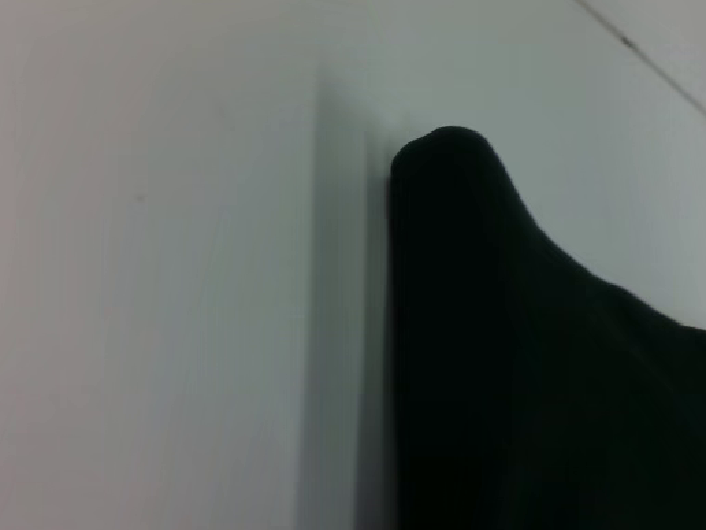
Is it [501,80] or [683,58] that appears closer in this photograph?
[501,80]

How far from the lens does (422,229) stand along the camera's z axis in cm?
23.7

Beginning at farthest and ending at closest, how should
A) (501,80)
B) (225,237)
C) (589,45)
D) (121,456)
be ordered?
(589,45)
(501,80)
(225,237)
(121,456)

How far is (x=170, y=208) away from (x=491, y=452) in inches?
4.02

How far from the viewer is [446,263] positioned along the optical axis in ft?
0.763

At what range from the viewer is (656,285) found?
0.371 m

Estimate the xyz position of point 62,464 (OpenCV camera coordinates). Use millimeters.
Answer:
(-50, 34, 143)

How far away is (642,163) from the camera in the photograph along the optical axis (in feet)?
1.316

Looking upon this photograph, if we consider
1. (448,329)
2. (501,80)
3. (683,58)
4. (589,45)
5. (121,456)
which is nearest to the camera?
(121,456)

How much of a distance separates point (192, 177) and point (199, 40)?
37 mm

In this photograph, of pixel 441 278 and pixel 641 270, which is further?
pixel 641 270

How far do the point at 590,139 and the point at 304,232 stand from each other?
19.9cm

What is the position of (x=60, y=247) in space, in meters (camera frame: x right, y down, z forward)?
(-0.054, -0.003, 0.156)

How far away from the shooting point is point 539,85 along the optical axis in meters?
0.339

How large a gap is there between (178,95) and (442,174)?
0.085 metres

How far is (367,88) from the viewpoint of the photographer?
0.246 meters

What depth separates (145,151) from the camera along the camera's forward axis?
17.8cm

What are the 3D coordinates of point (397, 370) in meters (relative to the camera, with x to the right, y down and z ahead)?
(0.012, 0.028, 0.223)

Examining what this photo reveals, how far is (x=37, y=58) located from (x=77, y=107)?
1.1 cm

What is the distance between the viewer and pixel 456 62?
0.959ft

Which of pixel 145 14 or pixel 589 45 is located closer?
pixel 145 14

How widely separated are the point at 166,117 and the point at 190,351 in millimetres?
53

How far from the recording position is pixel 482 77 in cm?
30.4
